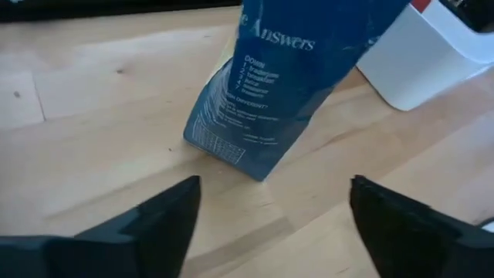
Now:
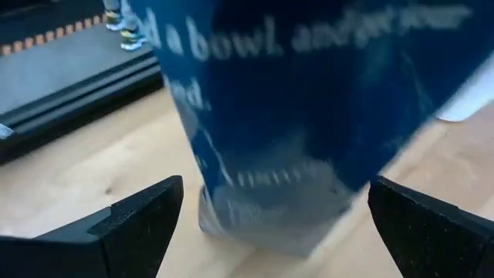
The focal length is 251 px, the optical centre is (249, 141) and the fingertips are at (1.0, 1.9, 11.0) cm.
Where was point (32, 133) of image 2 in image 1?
[44, 2]
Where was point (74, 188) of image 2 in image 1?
[90, 60]
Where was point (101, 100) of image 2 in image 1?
out of view
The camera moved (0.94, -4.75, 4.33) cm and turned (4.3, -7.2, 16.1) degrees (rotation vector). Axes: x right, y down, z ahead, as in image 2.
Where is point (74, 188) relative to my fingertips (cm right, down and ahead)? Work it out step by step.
Same point in image 1: (90, 60)
Lens distortion: small
Without the rotation = (90, 60) rotated by (-4.3, 7.2, -16.1) degrees = (121, 124)
Parallax in y = 124 − 188 = -64 px
Pixels from centre = 124 − 141 = -17 px
Depth = (focal length × move down − pixels from centre × move ahead) / parallax = (251 × (-4.75) − (-17) × 4.33) / (-64) = (-1192.25 − (-73.61)) / (-64) = -1118.64 / (-64) = 17.5 cm
Right of the camera ≈ -12.4 cm
Down from the camera ≈ 3.3 cm
Offset = (right, down, depth) − fingertips = (-12.4, 3.3, 17.5) − (1.0, 1.9, 11.0) = (-13.4, 1.4, 6.5) cm
Between the fingers? no
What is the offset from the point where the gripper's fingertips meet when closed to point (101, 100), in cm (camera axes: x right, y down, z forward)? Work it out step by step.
Same point in image 1: out of view, so can't triangulate
Depth by eye ≈ 20.5 cm
Right of the camera = (x − centre x) × depth / focal length = (101 − 249) × 20.5 / 251 = -12.1 cm
Down from the camera = (y − centre y) × depth / focal length = (100 − 141) × 20.5 / 251 = -3.3 cm
Offset = (right, down, depth) − fingertips = (-12.1, -3.3, 20.5) − (1.0, 1.9, 11.0) = (-13.1, -5.2, 9.5) cm
Between the fingers? no
